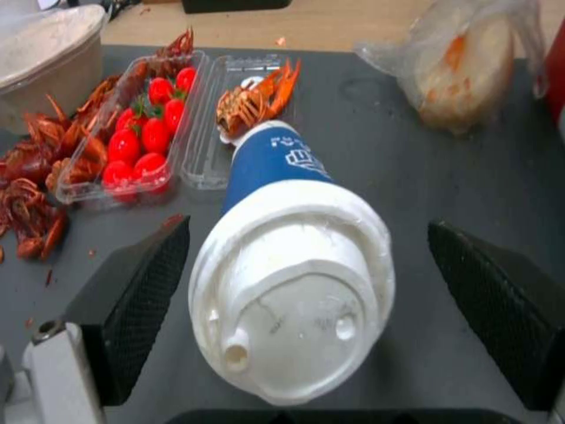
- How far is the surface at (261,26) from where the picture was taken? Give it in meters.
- Approx. 0.493 meters.
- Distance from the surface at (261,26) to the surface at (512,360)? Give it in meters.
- Approx. 0.506 meters.
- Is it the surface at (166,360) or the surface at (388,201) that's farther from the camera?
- The surface at (388,201).
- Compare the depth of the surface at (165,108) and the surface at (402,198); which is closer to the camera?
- The surface at (402,198).
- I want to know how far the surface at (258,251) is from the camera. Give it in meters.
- Approx. 0.101 meters.
